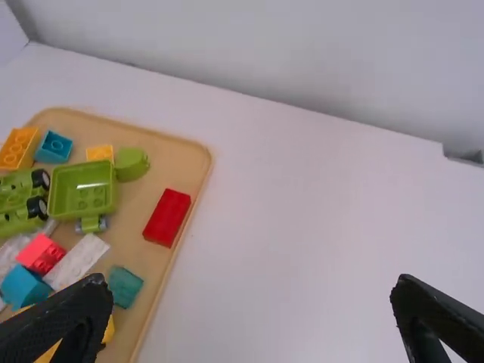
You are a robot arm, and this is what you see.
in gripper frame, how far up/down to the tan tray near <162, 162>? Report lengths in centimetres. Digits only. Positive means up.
-8
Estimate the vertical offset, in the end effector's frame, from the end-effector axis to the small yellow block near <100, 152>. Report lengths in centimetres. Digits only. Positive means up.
-6
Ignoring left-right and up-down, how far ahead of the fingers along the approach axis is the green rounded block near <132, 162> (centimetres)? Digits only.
26
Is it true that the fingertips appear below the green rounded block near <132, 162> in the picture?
yes
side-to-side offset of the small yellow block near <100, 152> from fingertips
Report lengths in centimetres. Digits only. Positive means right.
-19
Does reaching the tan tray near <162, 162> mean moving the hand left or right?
left
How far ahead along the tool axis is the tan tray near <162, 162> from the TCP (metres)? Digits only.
0.30
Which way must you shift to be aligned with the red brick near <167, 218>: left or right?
left
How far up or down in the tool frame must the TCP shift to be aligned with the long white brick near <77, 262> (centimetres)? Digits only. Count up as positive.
-14
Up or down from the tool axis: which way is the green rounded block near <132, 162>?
down
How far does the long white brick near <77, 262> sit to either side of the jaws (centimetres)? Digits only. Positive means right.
-18
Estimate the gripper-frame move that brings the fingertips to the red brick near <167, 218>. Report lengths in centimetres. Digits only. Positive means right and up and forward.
[-9, -11, 22]
